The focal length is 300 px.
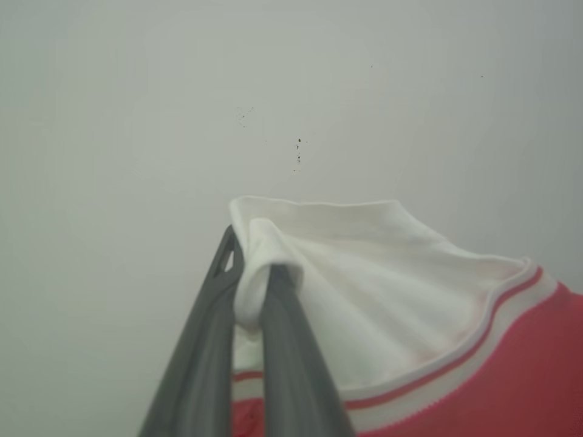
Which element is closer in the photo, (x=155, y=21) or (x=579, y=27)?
(x=155, y=21)

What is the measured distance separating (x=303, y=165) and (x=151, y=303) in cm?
31.3

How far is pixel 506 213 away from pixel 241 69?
50.6cm

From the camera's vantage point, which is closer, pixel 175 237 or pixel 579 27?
pixel 175 237

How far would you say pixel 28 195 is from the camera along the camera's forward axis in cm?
39.1

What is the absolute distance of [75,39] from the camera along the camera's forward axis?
406mm

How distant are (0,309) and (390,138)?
25.61 inches

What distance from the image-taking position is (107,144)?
1.354 feet

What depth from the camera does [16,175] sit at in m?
0.39

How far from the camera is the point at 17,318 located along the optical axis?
0.38 meters

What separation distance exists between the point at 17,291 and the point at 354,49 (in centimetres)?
65.7

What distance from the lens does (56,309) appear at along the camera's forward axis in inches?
15.66

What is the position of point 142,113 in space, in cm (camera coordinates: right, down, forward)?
(-22.6, -16.0, 42.3)

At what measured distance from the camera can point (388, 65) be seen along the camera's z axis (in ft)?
1.74

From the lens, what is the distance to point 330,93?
19.27 inches

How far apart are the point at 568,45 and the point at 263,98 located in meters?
0.66

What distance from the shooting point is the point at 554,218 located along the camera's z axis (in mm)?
550

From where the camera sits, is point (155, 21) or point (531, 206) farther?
point (531, 206)

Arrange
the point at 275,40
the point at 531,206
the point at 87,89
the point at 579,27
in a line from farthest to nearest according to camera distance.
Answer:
the point at 579,27 > the point at 531,206 > the point at 275,40 > the point at 87,89

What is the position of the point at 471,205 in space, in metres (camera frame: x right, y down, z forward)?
(0.300, -0.023, 0.523)

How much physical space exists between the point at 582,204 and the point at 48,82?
924mm

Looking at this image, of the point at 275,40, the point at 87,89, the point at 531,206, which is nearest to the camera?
the point at 87,89

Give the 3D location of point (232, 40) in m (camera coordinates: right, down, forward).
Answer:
(-0.093, -0.285, 0.454)
